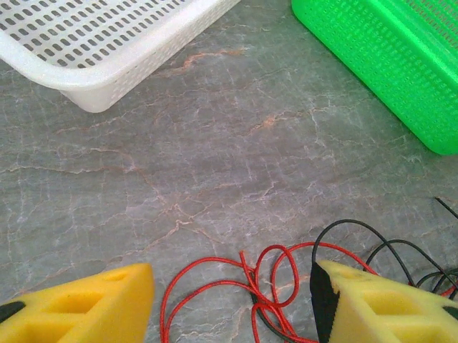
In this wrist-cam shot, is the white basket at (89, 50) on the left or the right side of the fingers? left
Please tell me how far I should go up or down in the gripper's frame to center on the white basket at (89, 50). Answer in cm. up 6.0
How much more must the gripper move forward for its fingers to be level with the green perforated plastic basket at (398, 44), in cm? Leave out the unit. 26.2
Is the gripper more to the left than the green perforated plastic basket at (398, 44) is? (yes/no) yes
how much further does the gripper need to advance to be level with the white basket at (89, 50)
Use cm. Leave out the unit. 23.5
